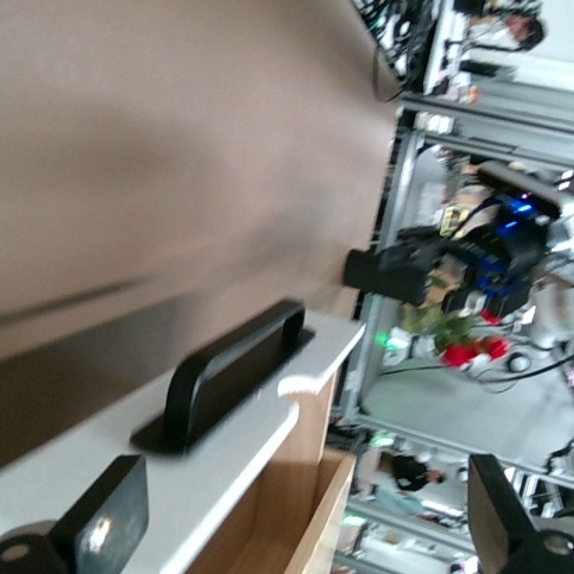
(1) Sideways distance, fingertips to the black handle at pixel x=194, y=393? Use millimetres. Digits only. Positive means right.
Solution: -66
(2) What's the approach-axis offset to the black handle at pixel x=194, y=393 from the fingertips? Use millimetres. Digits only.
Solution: 112
